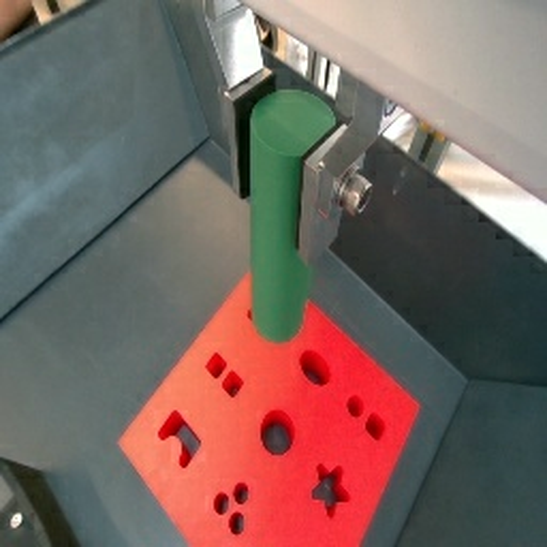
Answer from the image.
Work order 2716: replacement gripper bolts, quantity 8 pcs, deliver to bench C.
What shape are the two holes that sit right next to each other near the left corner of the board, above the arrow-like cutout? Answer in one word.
Square

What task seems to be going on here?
Inserting a peg into a hole

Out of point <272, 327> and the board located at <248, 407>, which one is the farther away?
The board located at <248, 407>.

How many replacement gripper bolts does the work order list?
8 pcs

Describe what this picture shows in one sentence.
A metal gripper holds a green cylinder upright above a red board with holes of various shapes, inside a dark grey bin.

